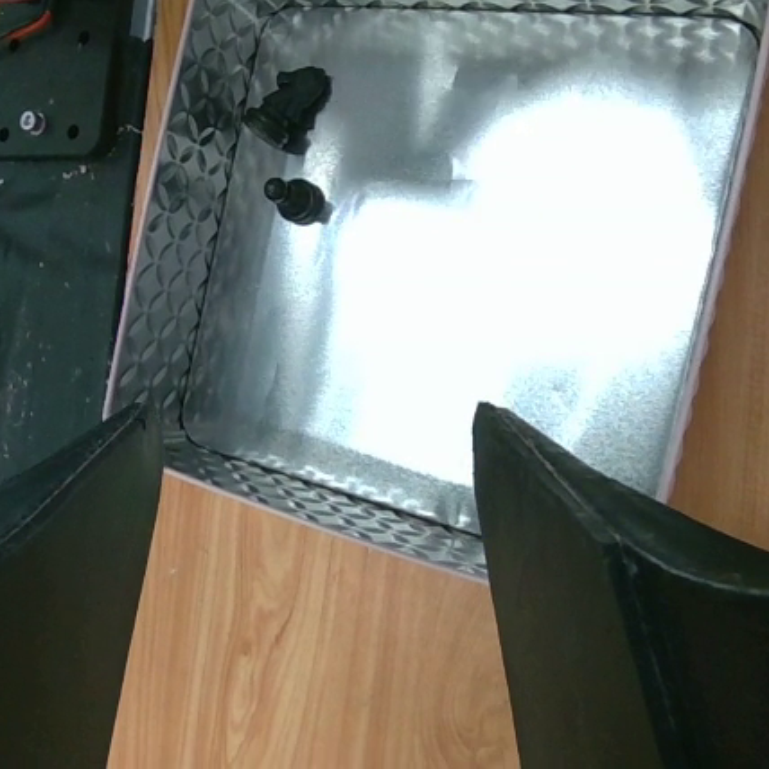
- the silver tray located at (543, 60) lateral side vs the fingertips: right
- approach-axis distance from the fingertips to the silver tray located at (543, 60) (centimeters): 14.6
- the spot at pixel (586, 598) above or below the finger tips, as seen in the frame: below
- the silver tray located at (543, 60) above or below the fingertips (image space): above
